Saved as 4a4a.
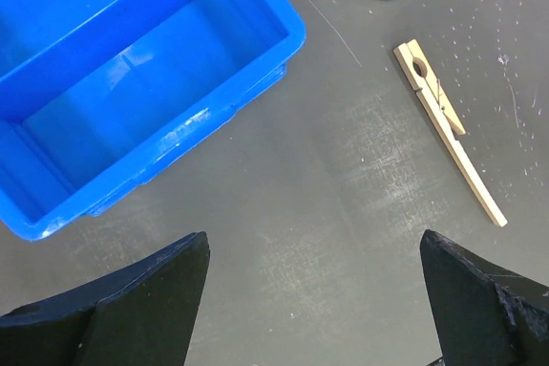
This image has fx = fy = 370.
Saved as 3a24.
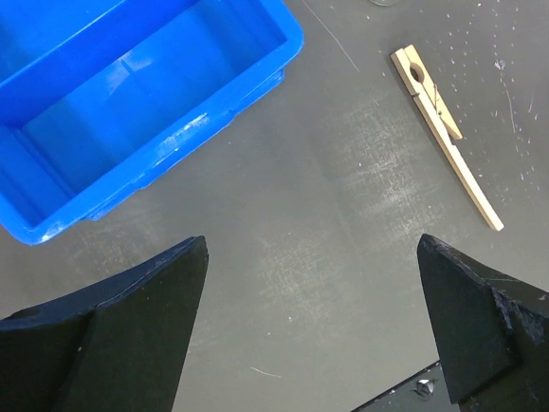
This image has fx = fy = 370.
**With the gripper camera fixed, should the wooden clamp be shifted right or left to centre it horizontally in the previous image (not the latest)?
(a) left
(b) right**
(a) left

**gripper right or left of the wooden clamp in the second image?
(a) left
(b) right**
(a) left

